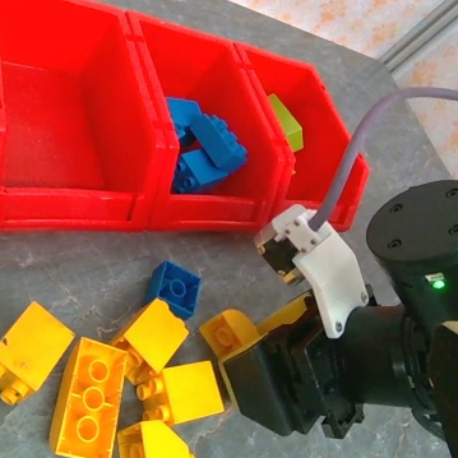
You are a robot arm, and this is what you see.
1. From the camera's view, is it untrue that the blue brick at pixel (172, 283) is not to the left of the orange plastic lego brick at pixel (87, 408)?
No.
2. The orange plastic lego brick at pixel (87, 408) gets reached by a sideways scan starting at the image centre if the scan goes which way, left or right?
Left.
